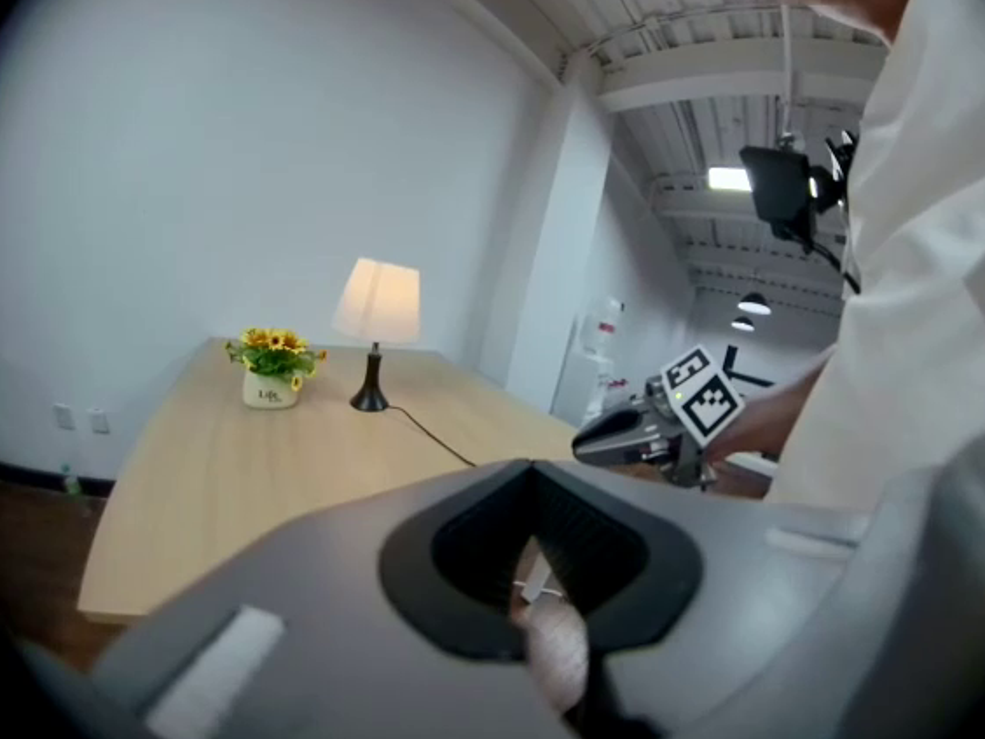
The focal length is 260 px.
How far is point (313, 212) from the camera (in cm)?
77.5
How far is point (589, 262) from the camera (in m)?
2.191
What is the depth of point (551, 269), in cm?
146.3
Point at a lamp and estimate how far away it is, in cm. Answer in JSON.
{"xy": [378, 303], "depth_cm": 50.4}
